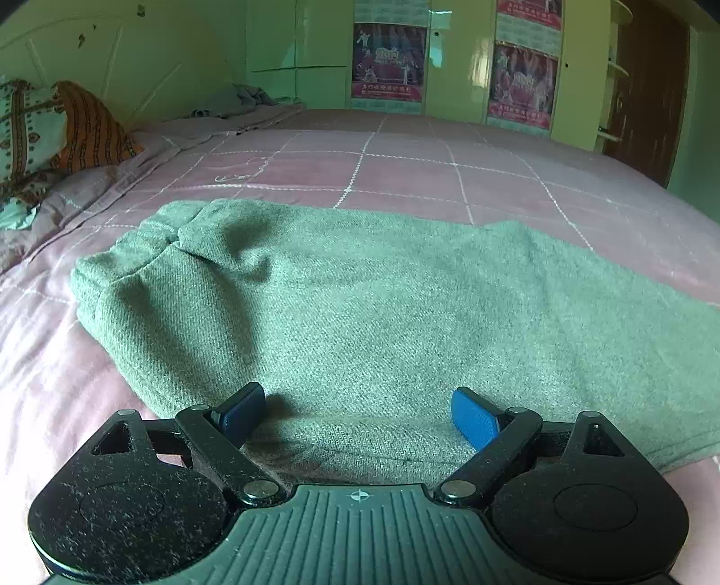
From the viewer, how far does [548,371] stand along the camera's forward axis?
0.567 ft

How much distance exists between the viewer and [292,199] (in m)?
0.384

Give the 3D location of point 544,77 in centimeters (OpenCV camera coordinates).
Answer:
(114.1, -142.8, 142.5)

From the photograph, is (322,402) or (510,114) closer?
(322,402)

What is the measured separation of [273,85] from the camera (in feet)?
5.580

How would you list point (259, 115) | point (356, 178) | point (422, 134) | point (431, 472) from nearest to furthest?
1. point (431, 472)
2. point (356, 178)
3. point (422, 134)
4. point (259, 115)

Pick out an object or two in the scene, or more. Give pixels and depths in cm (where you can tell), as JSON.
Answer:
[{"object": "dark door", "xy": [644, 81]}, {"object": "pink bedspread", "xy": [405, 176], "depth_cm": 46.5}]

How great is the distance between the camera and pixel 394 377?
6.24 inches

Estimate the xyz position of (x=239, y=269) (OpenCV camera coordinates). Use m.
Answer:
(-0.077, -0.028, 0.209)

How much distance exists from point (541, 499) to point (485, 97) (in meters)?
2.163

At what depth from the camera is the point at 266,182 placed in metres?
0.432

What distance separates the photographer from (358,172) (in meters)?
0.468

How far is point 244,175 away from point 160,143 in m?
0.343

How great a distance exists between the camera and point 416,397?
15.1cm

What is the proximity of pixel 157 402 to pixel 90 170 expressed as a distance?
62.2 cm

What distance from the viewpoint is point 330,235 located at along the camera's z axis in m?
0.259

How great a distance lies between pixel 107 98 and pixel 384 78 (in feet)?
4.994

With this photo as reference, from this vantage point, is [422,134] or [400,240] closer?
[400,240]
